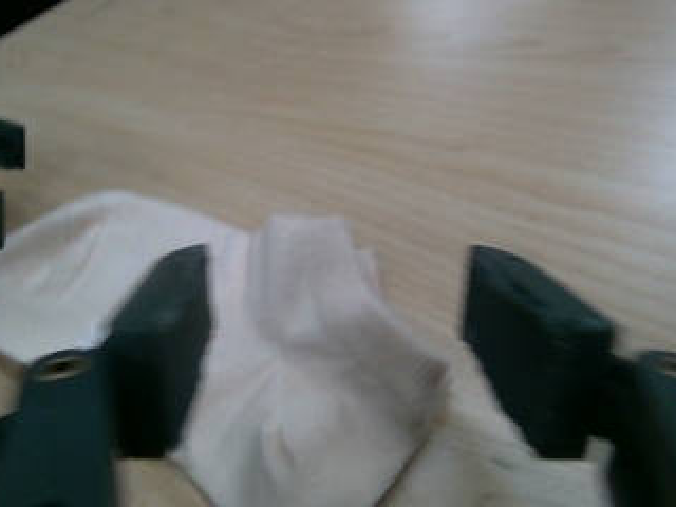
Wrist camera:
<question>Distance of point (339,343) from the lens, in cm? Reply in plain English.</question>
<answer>The camera is separated from point (339,343) by 13.1 centimeters.</answer>
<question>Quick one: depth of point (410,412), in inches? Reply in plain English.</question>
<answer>Point (410,412) lies at roughly 4.6 inches from the camera.</answer>
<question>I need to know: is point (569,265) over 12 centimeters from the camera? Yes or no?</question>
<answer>Yes.</answer>
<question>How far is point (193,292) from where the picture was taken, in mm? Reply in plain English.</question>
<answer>The range from the camera to point (193,292) is 81 millimeters.</answer>
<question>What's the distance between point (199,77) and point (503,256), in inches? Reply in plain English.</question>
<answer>The Euclidean distance from point (199,77) to point (503,256) measures 10.4 inches.</answer>
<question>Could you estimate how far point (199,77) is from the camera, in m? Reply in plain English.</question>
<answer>The depth of point (199,77) is 0.295 meters.</answer>
